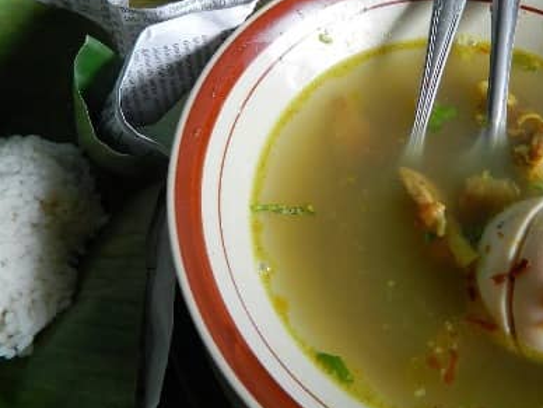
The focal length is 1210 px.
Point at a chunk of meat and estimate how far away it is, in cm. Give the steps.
Pixel: (437, 216)
Opposite edges: (403, 167), (470, 264)
Apparent size = √((470 − 403)² + (264 − 167)²) = 118 px
Real size ≈ 4.0 cm
Distance from the camera = focal length × real size ÷ apparent size = 1210 × 4.0 ÷ 118 = 41.0 cm
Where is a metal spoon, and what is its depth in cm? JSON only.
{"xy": [448, 6], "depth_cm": 41.4}
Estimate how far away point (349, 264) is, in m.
0.410
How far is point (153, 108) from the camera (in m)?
0.433
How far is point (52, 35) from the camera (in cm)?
43.3
